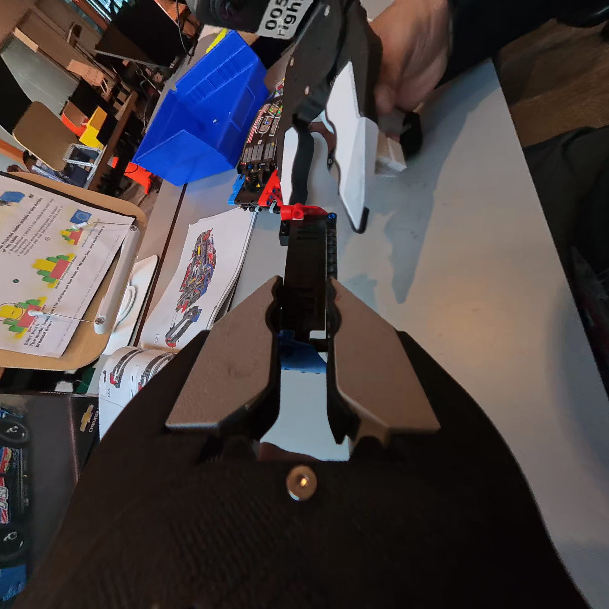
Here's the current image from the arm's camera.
Q: From the camera's point of view, which is nearer: the point at (67,368) or the point at (445,433)?
A: the point at (67,368)
B: the point at (445,433)
A: B
Q: What's the z-distance of the point at (67,140) from the camera?
A: 62.4 in
B: 130.6 in
A: A
Q: Estimate how far from the lens the point at (280,483) is.
A: 2.0 in
B: 0.2 in
C: 0.9 in
D: 0.5 in
A: A
Q: Give me the depth of the point at (371,159).
A: 10.7 in
B: 6.1 in
C: 3.5 in
D: 2.0 in
A: B
Q: How far does the point at (267,267) sit from the point at (67,140)?
A: 25.2 in
B: 152.6 in
C: 83.7 in
D: 45.9 in
A: C
Q: Along the viewing direction, how far away is the point at (267,267)?
A: 26.6 in
B: 6.4 in
C: 13.0 in
A: C
Q: Checking: how far is the point at (5,446) from my camera right now?
A: 25.8 in
B: 14.5 in
C: 45.6 in
A: B
